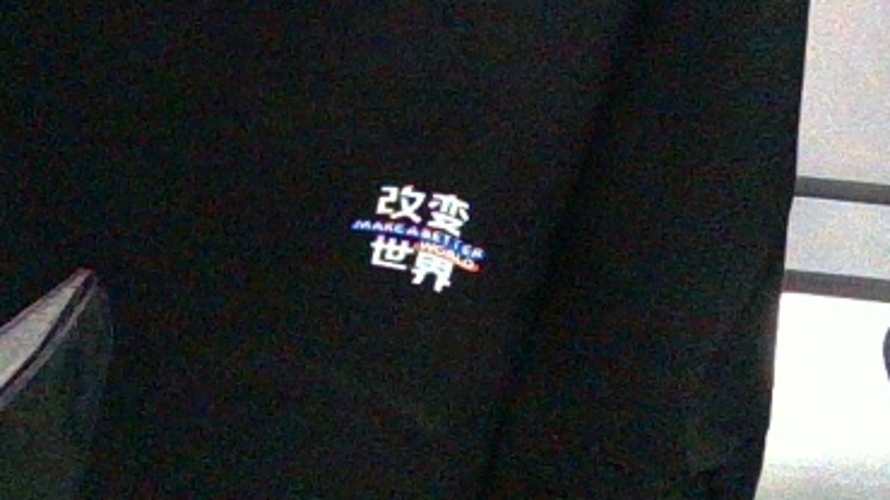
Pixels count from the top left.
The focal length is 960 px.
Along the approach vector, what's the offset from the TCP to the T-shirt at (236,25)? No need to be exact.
It's 17 centimeters.

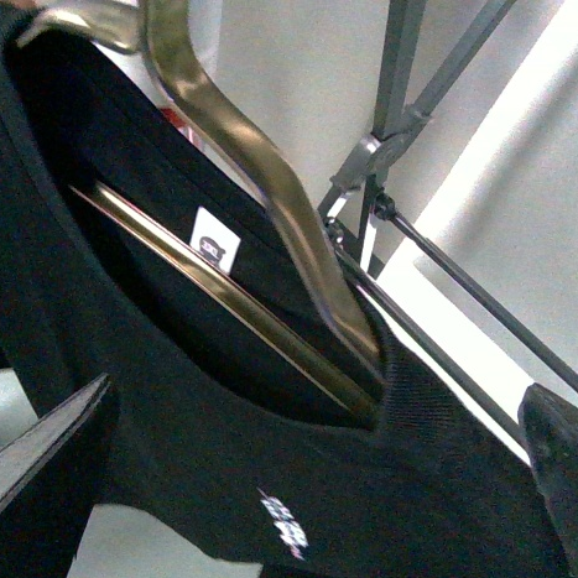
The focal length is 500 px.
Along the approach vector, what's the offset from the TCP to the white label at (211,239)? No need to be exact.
It's 8 centimeters.

